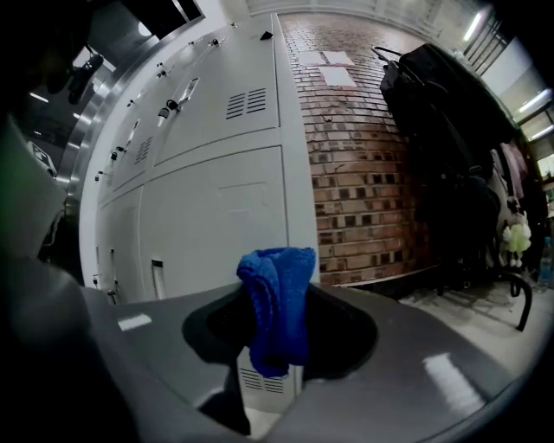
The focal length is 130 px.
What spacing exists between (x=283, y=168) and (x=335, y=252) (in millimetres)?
494

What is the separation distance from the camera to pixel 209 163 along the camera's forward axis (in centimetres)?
16.3

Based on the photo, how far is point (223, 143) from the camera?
0.162m

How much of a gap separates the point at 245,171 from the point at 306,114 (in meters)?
0.711

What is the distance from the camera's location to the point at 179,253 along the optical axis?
6.30 inches

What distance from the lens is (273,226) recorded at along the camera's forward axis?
0.138 meters

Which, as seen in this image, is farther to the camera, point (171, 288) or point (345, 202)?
point (345, 202)

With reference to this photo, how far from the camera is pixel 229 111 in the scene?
0.168m

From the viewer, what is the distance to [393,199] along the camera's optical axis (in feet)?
1.604

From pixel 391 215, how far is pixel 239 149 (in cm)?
66.1

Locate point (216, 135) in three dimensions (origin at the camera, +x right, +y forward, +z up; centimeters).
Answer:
(-9.2, 16.6, 12.6)

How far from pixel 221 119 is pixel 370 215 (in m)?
0.618

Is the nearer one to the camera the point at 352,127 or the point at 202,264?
the point at 202,264

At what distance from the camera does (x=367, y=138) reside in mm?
529

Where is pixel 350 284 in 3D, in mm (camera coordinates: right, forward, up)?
(317, 500, -285)

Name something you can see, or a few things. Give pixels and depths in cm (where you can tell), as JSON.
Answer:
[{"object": "locker doors", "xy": [216, 208], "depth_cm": 15.3}, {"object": "blue cloth", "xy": [280, 329]}]

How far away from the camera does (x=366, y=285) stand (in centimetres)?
47.4

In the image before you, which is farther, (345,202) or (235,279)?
(345,202)
